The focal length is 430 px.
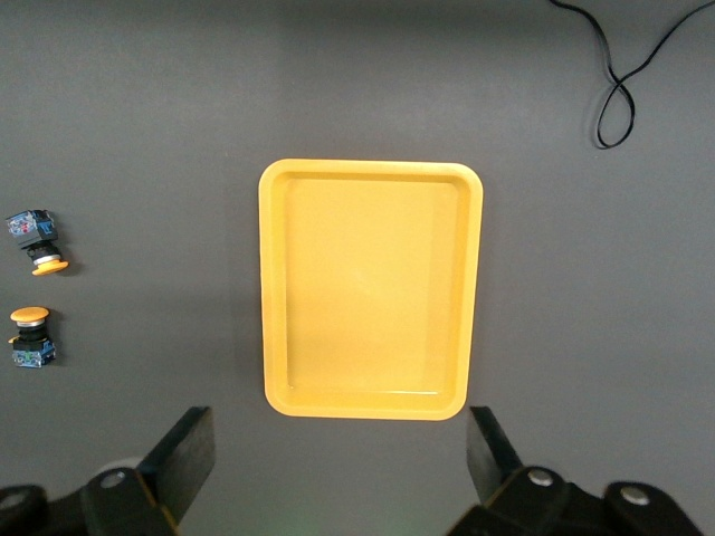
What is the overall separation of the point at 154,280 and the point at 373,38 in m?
0.41

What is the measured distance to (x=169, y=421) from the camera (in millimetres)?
614

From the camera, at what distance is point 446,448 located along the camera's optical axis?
61.2 centimetres

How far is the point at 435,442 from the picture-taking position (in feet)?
2.00

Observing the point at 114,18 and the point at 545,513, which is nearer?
the point at 545,513

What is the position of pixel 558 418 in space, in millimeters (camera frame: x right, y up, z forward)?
(274, -207, 597)

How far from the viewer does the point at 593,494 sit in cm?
62.1

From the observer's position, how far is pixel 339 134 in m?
0.52

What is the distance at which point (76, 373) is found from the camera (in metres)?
0.60

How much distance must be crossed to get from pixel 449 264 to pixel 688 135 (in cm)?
32.1

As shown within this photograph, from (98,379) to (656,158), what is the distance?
31.02 inches

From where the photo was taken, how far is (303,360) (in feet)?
1.93

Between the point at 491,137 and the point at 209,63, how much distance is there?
34.8cm

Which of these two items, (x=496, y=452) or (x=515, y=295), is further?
(x=515, y=295)

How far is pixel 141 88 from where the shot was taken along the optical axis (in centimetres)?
51.9

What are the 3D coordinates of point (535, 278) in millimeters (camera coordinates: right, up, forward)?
(225, -12, 555)

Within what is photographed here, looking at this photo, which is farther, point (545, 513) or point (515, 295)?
point (515, 295)
